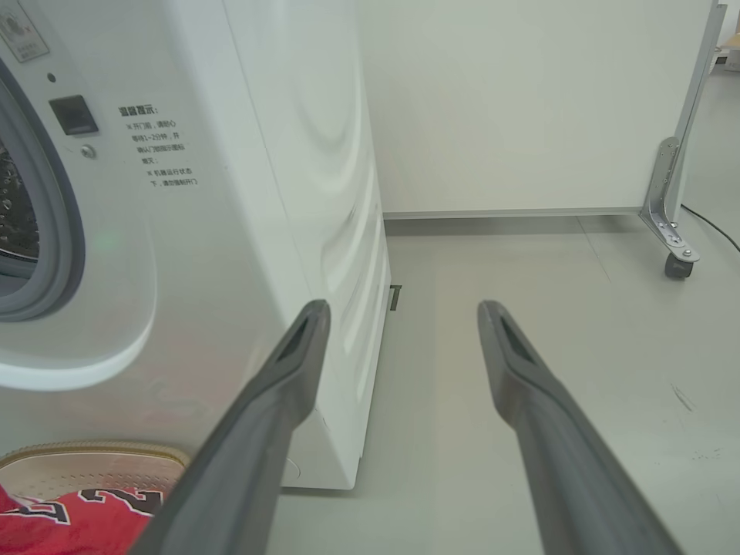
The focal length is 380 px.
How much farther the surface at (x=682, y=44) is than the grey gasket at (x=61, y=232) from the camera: 31.1 cm.
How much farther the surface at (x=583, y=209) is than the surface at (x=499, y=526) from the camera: 38.1 cm.
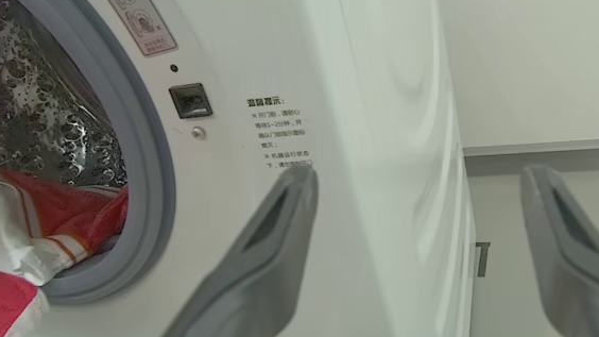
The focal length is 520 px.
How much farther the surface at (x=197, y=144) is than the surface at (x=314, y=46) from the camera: 7.0 cm.
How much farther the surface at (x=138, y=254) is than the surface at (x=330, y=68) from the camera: 12.7 cm.
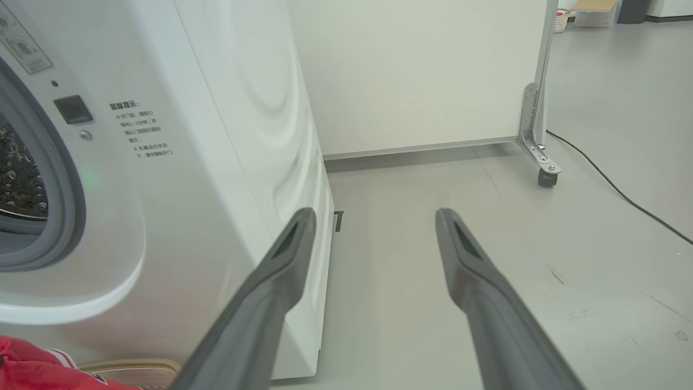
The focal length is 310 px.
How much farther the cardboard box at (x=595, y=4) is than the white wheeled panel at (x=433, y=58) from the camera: 123.1 cm.
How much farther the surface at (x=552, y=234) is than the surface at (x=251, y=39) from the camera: 26.1 cm.
